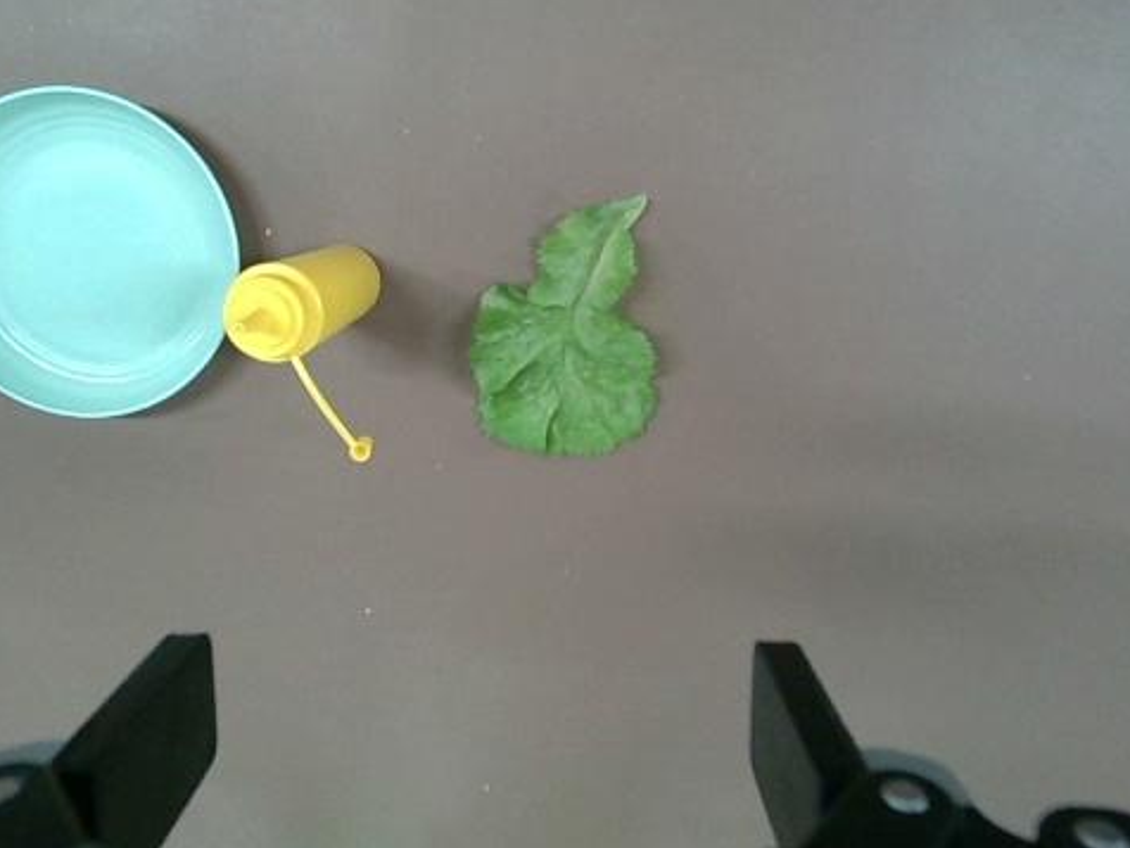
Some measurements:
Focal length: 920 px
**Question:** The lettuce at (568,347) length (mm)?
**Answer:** 145 millimetres

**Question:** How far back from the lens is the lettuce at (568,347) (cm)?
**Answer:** 56.3 centimetres

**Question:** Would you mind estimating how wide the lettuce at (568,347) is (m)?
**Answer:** 0.097 metres

